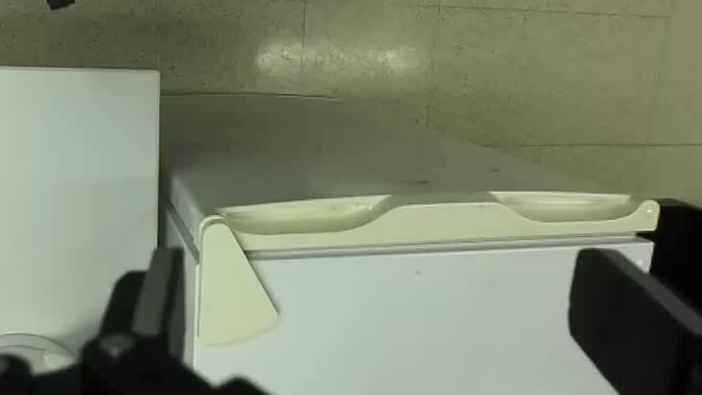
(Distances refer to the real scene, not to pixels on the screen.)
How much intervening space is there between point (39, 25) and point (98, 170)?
0.784m

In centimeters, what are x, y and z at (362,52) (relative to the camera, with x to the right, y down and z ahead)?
(2.3, -32.3, 159.5)

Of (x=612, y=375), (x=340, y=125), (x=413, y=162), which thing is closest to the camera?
(x=612, y=375)

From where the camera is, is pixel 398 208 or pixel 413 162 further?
pixel 413 162

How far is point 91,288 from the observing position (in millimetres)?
721

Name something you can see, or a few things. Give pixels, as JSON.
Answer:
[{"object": "kettle", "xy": [10, 346]}]

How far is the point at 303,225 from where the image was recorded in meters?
0.665

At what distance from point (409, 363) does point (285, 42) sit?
37.35 inches

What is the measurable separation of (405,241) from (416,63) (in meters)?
1.024

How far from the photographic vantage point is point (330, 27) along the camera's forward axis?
61.17 inches

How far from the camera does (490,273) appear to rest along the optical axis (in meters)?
0.735

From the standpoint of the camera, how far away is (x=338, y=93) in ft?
5.233

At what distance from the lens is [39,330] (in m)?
0.709

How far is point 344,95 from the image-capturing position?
5.258 feet

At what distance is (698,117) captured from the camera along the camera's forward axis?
6.580ft

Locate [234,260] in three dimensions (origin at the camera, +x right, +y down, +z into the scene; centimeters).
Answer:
(-10.5, 5.7, 62.5)

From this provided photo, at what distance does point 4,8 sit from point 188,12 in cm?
36.1

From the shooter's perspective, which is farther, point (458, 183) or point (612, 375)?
point (458, 183)
